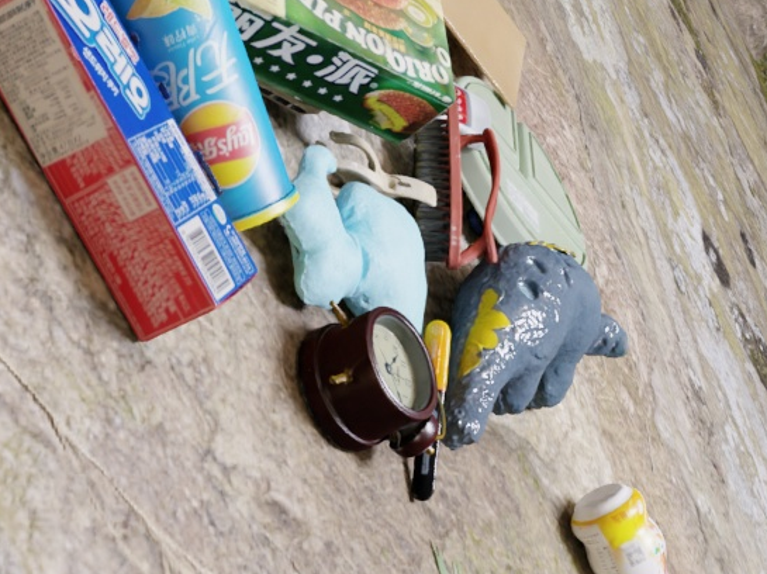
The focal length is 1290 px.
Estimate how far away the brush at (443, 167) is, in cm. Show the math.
Edges: (456, 92), (463, 268)
Physical size parallel to the image plane ≈ 13.8 cm
Apparent size = sqrt((463 - 456)^2 + (268 - 92)^2) = 176 px
Depth = focal length * physical size / apparent size = 1290 * 13.8 / 176 = 101.1 cm
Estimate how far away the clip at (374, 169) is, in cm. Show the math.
Edges: (337, 166), (437, 202)
Physical size parallel to the image plane ≈ 7.7 cm
Apparent size = sqrt((437 - 337)^2 + (202 - 166)^2) = 106 px
Depth = focal length * physical size / apparent size = 1290 * 7.7 / 106 = 93.7 cm
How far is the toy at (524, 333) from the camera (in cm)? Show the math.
Edges: (442, 441), (624, 331)
Physical size parallel to the image plane ≈ 16.9 cm
Apparent size = sqrt((624 - 442)^2 + (441 - 331)^2) = 213 px
Depth = focal length * physical size / apparent size = 1290 * 16.9 / 213 = 102.4 cm
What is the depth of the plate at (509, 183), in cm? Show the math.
Edges: (489, 84), (489, 261)
Physical size parallel to the image plane ≈ 16.3 cm
Apparent size = 261 - 84 = 177 px
Depth = focal length * physical size / apparent size = 1290 * 16.3 / 177 = 118.8 cm
